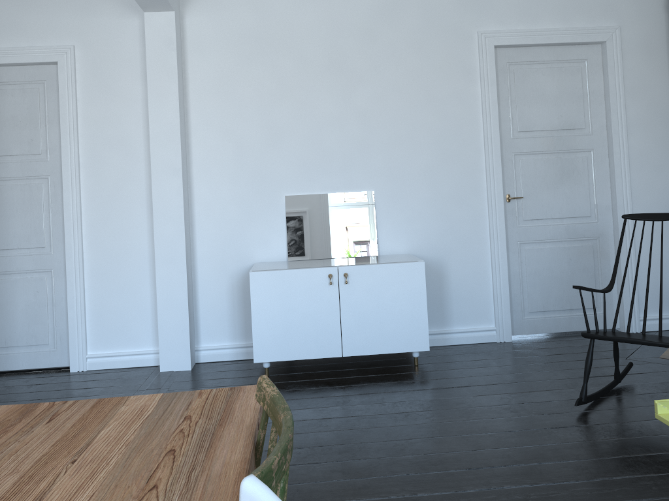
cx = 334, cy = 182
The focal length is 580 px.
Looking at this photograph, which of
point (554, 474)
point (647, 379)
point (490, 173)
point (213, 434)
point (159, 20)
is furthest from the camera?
point (490, 173)

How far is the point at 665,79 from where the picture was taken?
4.69m

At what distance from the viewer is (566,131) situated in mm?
4691

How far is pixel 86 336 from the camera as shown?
4.35 metres

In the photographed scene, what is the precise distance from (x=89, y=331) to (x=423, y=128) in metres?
3.00

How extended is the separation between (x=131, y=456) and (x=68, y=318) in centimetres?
360

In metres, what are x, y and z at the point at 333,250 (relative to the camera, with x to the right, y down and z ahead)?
(-0.01, 0.53, 4.44)

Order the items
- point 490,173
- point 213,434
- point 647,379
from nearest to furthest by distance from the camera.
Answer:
point 213,434 < point 647,379 < point 490,173

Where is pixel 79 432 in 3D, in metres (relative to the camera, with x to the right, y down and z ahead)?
(-0.57, 0.56, 1.28)

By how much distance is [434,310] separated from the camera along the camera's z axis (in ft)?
14.8

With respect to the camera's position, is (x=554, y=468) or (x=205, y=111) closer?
(x=554, y=468)

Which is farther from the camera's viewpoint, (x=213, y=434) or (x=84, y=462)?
(x=213, y=434)

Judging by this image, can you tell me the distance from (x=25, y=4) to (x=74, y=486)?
14.2 feet

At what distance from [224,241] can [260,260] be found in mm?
313

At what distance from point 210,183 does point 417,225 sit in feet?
5.43

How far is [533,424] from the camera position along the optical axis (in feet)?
9.59

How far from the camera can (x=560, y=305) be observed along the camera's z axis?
4637 mm

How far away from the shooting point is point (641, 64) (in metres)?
4.68

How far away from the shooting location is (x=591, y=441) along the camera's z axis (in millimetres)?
2692

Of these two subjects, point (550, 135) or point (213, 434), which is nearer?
point (213, 434)

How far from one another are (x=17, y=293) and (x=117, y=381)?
1113 millimetres

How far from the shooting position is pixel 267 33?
4507 mm

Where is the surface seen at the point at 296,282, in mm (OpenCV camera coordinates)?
(-259, 681, 3906)
